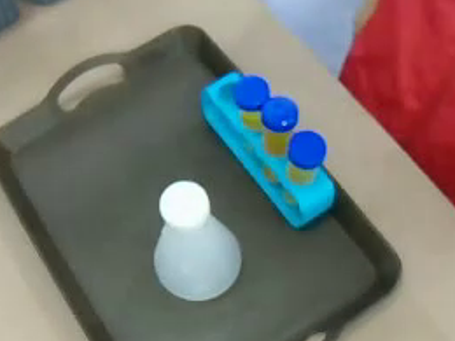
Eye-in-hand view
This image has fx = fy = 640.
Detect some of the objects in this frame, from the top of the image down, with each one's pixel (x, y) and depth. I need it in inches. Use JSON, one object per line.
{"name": "blue test tube rack", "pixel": [300, 205], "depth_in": 23.3}
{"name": "white plastic flask", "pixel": [196, 257], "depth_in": 21.6}

